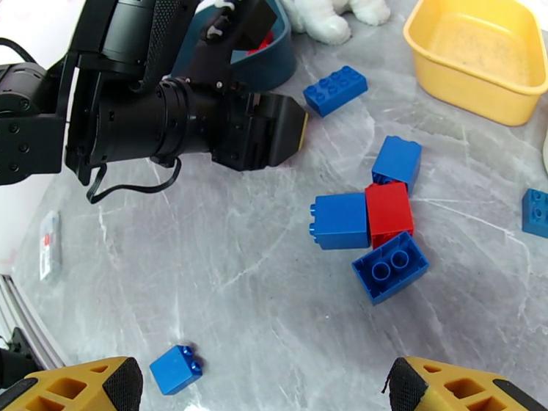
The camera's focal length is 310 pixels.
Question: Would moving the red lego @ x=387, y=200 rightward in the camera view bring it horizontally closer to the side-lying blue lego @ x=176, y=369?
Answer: No.

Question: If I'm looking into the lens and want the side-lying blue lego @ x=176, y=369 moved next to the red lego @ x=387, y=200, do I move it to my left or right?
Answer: Left.

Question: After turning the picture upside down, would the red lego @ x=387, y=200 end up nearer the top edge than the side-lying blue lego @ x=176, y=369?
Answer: No.

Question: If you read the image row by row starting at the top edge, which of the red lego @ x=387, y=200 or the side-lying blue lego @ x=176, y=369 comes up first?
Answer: The red lego.

